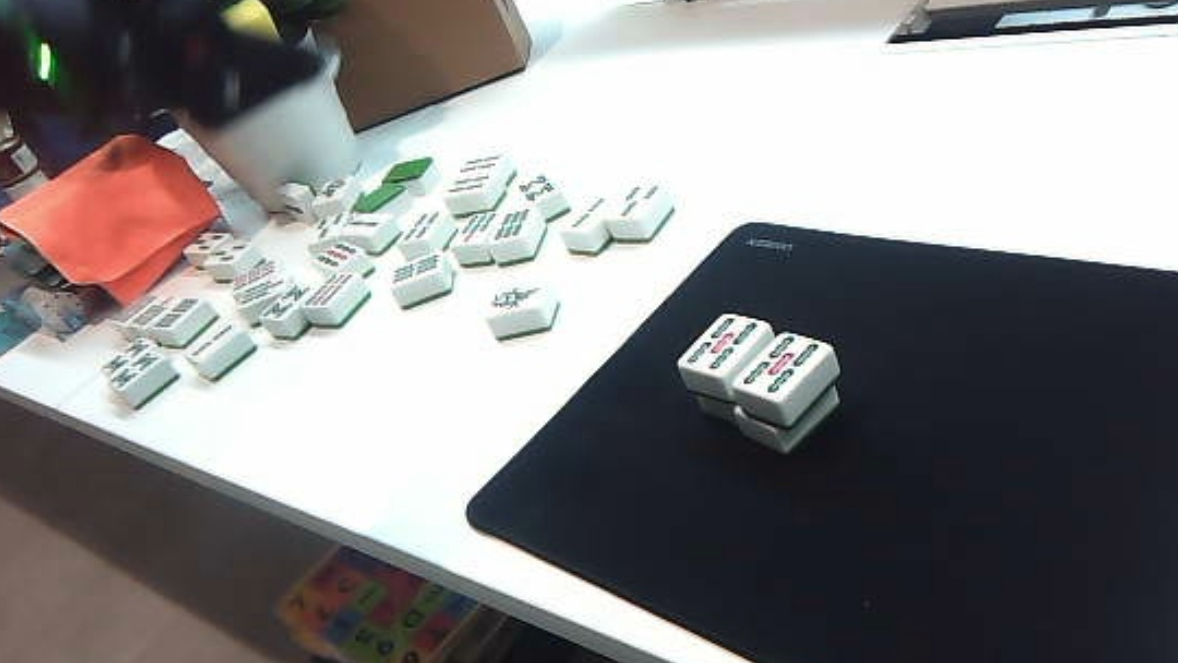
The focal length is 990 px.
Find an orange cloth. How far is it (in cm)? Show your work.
Location: (116, 219)
Endpoints: (56, 267), (171, 153)
Apparent size = √((171 − 56)² + (267 − 153)²) = 162 px
Actual size ≈ 15.1 cm
Depth = focal length × actual size / apparent size = 990 × 15.1 / 162 = 92.3 cm
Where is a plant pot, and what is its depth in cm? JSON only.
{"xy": [295, 136], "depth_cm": 93.4}
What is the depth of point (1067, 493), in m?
0.426
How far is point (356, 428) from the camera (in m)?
0.665
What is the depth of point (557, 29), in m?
1.147
